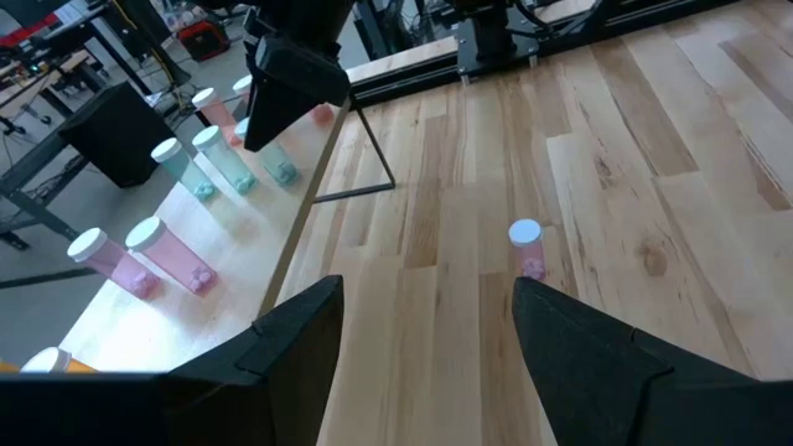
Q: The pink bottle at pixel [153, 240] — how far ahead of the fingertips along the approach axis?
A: 157 mm
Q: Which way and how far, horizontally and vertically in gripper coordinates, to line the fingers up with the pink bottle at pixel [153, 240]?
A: Left 180 mm / down 48 mm
